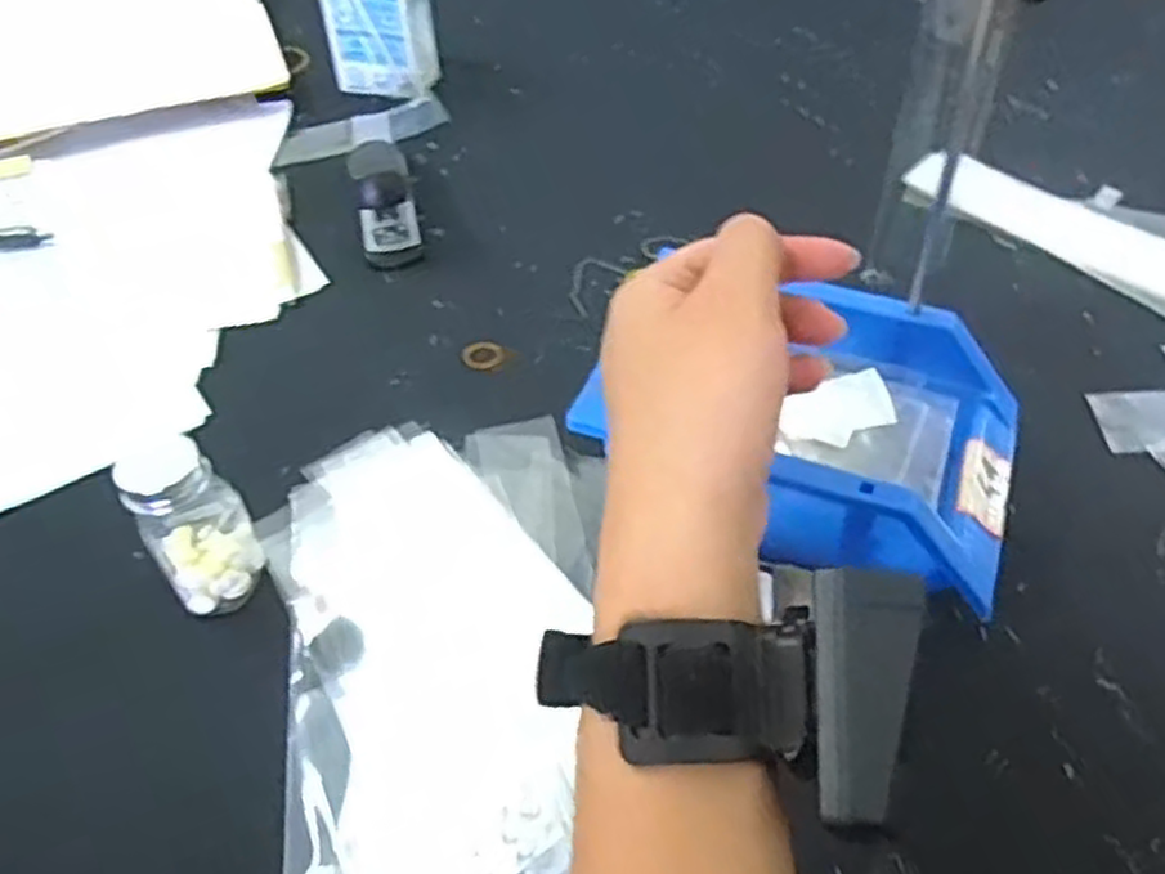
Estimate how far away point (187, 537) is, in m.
0.382
